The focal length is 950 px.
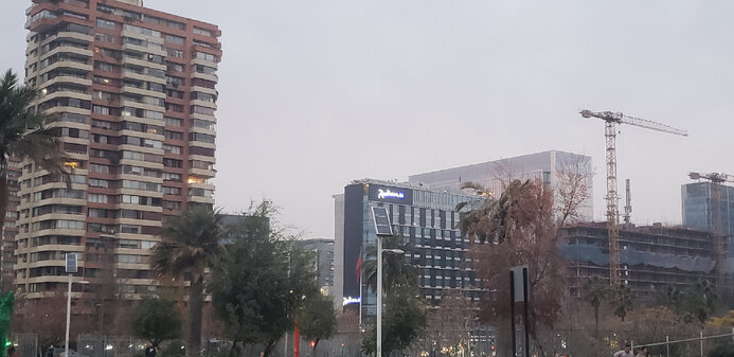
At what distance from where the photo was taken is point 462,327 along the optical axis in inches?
2295

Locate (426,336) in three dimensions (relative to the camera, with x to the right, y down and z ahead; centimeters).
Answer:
(328, 872, 5234)

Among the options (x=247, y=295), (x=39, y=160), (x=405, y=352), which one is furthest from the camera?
(x=405, y=352)

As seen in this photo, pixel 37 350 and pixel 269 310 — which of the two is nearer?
pixel 269 310

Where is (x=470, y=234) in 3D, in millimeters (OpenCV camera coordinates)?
(5268, 2854, 48152)

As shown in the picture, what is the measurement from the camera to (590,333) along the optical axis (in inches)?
1792

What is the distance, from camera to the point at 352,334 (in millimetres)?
54717

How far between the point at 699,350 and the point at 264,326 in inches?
786

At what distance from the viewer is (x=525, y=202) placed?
134 ft

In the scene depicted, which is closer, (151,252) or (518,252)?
(518,252)

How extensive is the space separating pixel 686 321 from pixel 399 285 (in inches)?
812

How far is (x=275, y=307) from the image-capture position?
4062cm

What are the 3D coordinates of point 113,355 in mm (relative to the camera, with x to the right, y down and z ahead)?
(-20671, 14468, 77868)

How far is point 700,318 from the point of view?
6426 cm

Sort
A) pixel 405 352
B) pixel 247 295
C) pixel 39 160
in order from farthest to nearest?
pixel 405 352, pixel 247 295, pixel 39 160

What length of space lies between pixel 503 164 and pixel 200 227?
18095 mm

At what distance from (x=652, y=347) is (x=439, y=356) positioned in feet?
43.6

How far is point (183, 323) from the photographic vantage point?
71.7 metres

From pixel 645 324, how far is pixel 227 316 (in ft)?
84.5

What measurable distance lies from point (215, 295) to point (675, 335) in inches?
911

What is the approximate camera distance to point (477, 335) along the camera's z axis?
54.0 metres

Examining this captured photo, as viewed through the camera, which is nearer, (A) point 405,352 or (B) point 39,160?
(B) point 39,160

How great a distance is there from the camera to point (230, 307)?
132ft
